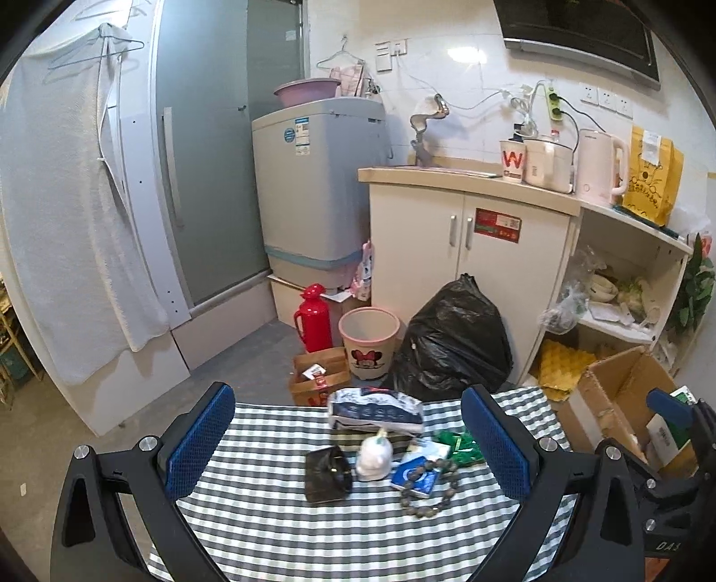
Can you tell me which is farther away, the black pouch @ [326, 475] or the small brown box @ [319, 376]? -> The small brown box
From the camera, how far is the red flask @ [313, 320]? -> Approximately 42.4 in
Need to know the nearer one: the black rubbish bag @ [452, 340] or the tissue pack @ [376, 408]. -> The tissue pack
How much is the distance from the green foil packet @ [461, 448] to the spot at [370, 164]? -> Approximately 42.3 in
For this image, determine the depth of the washing machine @ [318, 179]. -> Approximately 36.1 in
Pick the farther one: the blue packet @ [414, 479] or the white cabinet @ [470, 251]. -> The white cabinet
Which is more close to camera, the checked tablecloth @ [269, 524] or the green foil packet @ [461, 448]? -> The checked tablecloth
